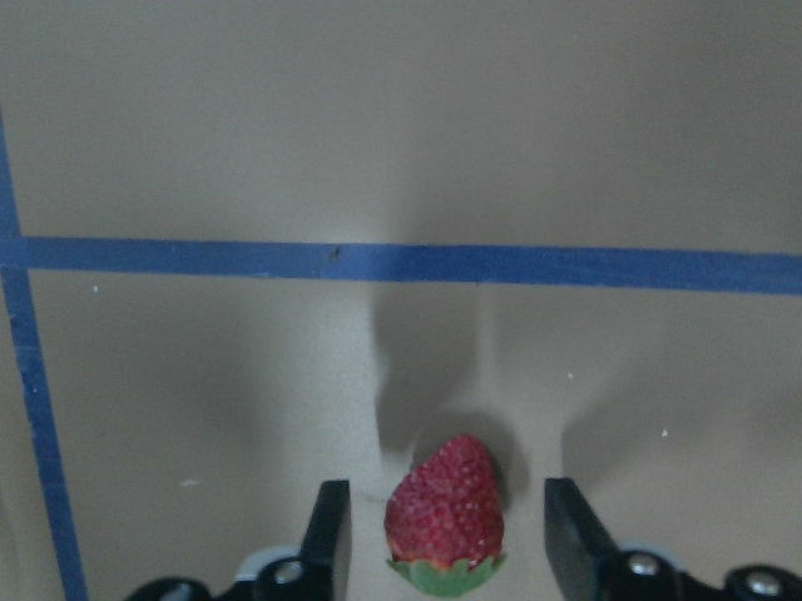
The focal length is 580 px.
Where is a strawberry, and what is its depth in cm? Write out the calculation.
Location: (444, 522)
Edges: (384, 523), (500, 511)
Size in pixels = √((500 - 384)² + (523 - 511)²) = 117 px
True size ≈ 2.9 cm
Depth = focal length × true size / size in pixels = 580 × 2.9 / 117 = 14.4 cm
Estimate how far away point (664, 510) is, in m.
0.159
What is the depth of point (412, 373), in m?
0.160
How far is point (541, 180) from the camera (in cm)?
14.1
